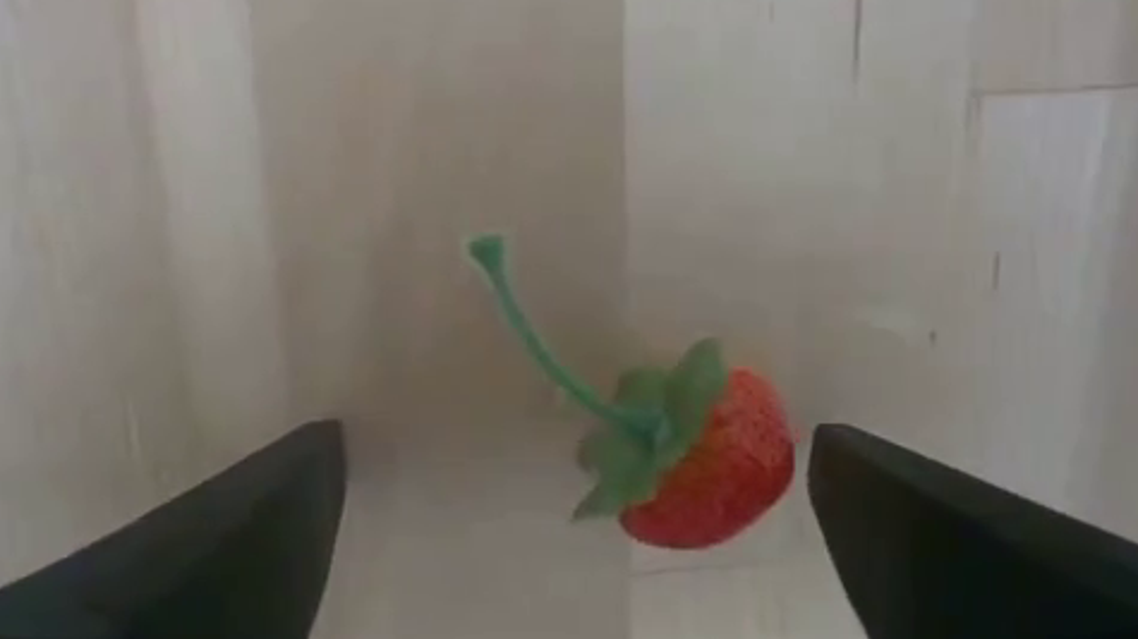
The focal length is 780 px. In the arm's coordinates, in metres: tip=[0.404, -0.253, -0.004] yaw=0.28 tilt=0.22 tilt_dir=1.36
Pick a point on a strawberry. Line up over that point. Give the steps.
Strawberry: pixel (688, 446)
Where the gripper would land: (554, 456)
Error right in the picture ≈ 0.014 m
Error up in the picture ≈ 0.005 m
Picture right, in the arm's axes = (cos(yaw), sin(yaw)) = (cos(0.28), sin(0.28)) = (0.961, 0.276)
Picture up, in the arm's axes = (-sin(yaw), cos(yaw)) = (-0.276, 0.961)
Move = error right × picture right + error up × picture up = 0.014 × (0.961, 0.276) + 0.005 × (-0.276, 0.961) = (0.012, 0.009) m
New position = tip + move = (0.404, -0.253) + (0.012, 0.009) = (0.416, -0.244) m
Distance to move = √(0.012² + 0.009²) = 0.015 m
Lined up to begin with (within 0.02 m)? 0.015 < 0.02, so yes
